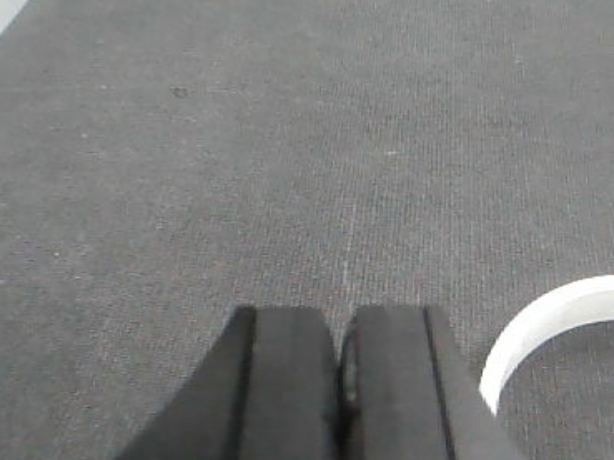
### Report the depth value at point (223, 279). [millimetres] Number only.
382

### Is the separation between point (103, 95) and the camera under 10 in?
No.

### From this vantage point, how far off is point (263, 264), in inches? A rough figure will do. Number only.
15

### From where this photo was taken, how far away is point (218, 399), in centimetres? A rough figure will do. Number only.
9

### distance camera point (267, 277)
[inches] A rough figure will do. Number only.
15

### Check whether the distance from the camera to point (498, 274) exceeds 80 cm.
No.

